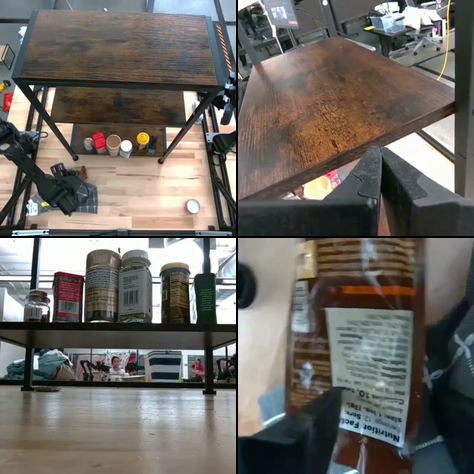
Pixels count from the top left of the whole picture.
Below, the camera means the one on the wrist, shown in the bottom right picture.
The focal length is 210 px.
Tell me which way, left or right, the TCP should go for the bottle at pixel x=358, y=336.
Left.
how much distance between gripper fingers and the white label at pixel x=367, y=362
2.2 centimetres.
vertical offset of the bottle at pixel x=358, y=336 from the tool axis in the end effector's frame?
Up 3.1 centimetres.
